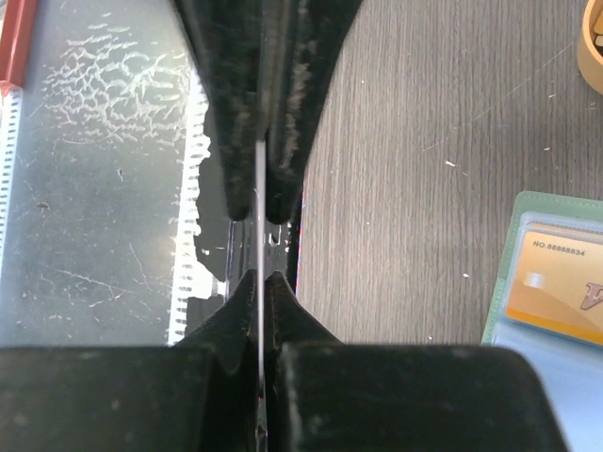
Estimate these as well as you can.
**Is the tan-orange credit card at (593, 289) beyond where the jaws end up after a 0.09 m advance along their pointing direction? Write 1 for yes and 0 for no.**
0

**gripper has to go left to reach the tan-orange credit card at (593, 289)? Write 1 for yes and 0 for no.**
0

